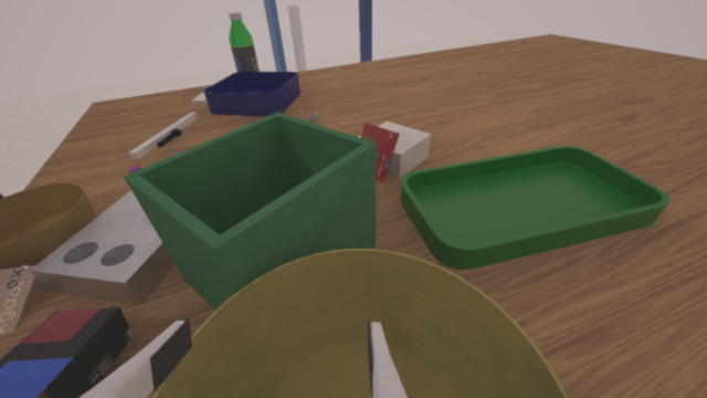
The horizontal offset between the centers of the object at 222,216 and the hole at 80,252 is 19.9 centimeters.
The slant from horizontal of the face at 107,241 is 0 degrees.
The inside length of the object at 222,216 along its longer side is 14.1 centimeters.
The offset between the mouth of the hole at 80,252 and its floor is 1.5 centimeters.
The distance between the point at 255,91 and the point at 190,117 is 20.6 centimeters.
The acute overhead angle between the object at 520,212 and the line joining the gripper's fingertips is 14 degrees.
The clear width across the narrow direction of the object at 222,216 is 11.5 centimeters.
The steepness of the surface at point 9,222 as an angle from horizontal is 78 degrees.
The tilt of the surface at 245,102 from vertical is 0 degrees.
